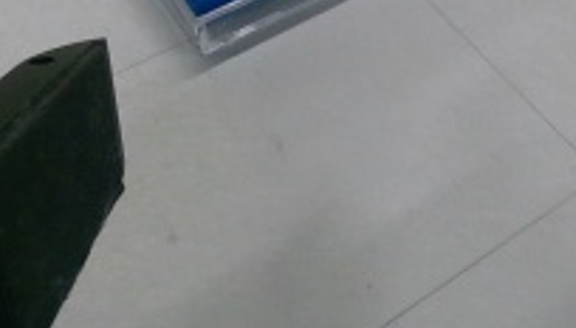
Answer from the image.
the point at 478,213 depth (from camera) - 140mm
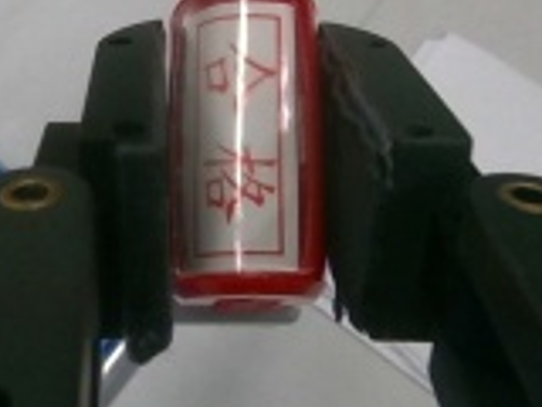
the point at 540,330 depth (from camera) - 66mm
